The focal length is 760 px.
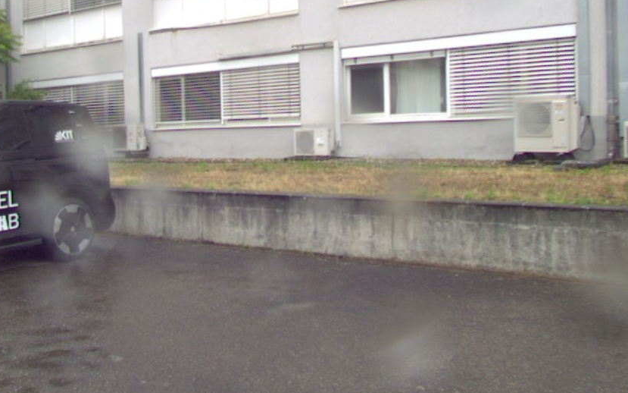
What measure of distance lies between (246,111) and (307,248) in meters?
7.79

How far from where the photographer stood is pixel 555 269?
23.9 feet

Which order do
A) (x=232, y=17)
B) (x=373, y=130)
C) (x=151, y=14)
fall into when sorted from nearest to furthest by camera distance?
(x=373, y=130)
(x=232, y=17)
(x=151, y=14)

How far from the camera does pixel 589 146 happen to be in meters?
12.4

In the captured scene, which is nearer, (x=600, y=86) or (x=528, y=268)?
(x=528, y=268)

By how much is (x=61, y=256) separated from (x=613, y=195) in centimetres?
584

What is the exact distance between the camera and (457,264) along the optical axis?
309 inches

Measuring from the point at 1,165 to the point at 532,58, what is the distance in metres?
8.75

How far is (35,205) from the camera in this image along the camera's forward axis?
808cm

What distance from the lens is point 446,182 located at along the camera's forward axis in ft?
31.8

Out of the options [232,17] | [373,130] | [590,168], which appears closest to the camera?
[590,168]

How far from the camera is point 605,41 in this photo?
12.1 metres

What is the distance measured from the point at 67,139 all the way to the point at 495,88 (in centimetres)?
758

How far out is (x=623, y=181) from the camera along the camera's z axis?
9216mm

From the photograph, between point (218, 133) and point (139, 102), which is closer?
point (218, 133)

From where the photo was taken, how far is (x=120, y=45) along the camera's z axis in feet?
59.1

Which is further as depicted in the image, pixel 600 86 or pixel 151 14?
pixel 151 14

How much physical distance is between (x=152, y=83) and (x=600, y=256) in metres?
12.6

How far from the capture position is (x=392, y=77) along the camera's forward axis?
14.3 m

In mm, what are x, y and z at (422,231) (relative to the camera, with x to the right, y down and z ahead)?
(1075, 331, 8006)

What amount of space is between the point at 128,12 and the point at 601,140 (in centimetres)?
1097

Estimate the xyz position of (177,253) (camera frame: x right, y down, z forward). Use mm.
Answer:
(-1690, 679, 9250)

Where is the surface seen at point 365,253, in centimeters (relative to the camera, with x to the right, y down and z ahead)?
(53, 59, 837)
